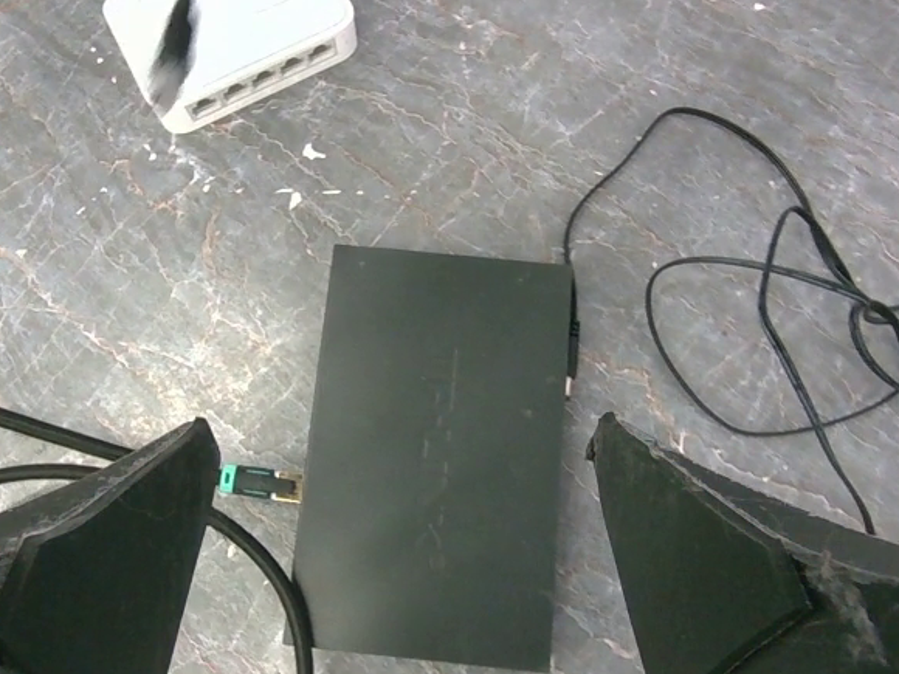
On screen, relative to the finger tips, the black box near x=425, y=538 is lower.
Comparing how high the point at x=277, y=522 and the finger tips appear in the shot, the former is lower.
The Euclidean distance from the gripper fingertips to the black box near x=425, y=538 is 11.9 cm.
